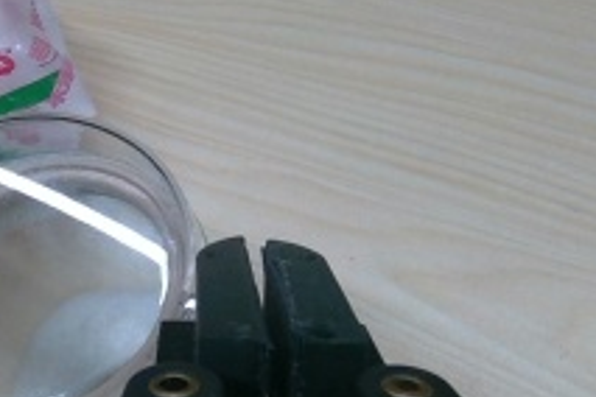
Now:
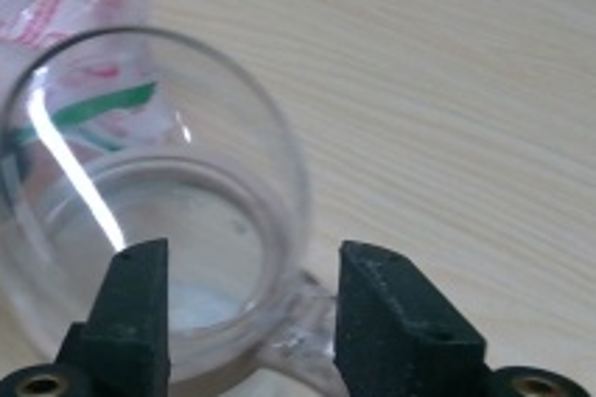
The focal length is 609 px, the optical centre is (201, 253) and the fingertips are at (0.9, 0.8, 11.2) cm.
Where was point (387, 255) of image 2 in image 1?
[301, 253]
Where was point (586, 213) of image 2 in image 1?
[566, 135]
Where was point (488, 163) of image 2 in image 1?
[450, 95]
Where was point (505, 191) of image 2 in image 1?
[472, 124]
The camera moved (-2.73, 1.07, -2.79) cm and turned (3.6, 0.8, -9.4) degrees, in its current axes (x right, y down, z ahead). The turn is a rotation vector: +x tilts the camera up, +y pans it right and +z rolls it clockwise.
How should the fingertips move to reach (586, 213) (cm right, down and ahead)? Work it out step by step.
In image 1: (566, 135)
Lens distortion: small
With the camera's turn undone = (566, 135) rotated by (-3.6, -0.8, 9.4) degrees = (563, 234)
Disparity in x = 563 - 586 = -23 px
Pixels from centre = 563 - 201 = 362 px
Depth = (focal length × move right - pixels from centre × move ahead) / disparity = (609 × (-2.73) - 362 × (-2.79)) / (-23) = (-1662.57 - (-1009.98)) / (-23) = -652.59 / (-23) = 28.4 cm
Right of the camera = (x - centre x) × depth / focal length = (586 - 201) × 28.4 / 609 = 18.0 cm
Down from the camera = (y - centre y) × depth / focal length = (213 - 253) × 28.4 / 609 = -1.9 cm
From the fingertips = (right, down, depth) - fingertips = (18.0, -1.9, 28.4) - (0.9, 0.8, 11.2) = (17.1, -2.7, 17.2) cm
Would the fingertips close on that exact spot? no
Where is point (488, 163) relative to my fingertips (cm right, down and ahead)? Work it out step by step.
In image 1: (450, 95)
Lens distortion: small
With the camera's turn undone = (450, 95) rotated by (-3.6, -0.8, 9.4) degrees = (456, 177)
Disparity in x = 456 - 488 = -32 px
Pixels from centre = 456 - 201 = 255 px
Depth = (focal length × move right - pixels from centre × move ahead) / disparity = (609 × (-2.73) - 255 × (-2.79)) / (-32) = (-1662.57 - (-711.45)) / (-32) = -951.12 / (-32) = 29.7 cm
Right of the camera = (x - centre x) × depth / focal length = (488 - 201) × 29.7 / 609 = 14.0 cm
Down from the camera = (y - centre y) × depth / focal length = (163 - 253) × 29.7 / 609 = -4.4 cm
From the fingertips = (right, down, depth) - fingertips = (14.0, -4.4, 29.7) - (0.9, 0.8, 11.2) = (13.1, -5.2, 18.5) cm
Would the fingertips close on that exact spot? no
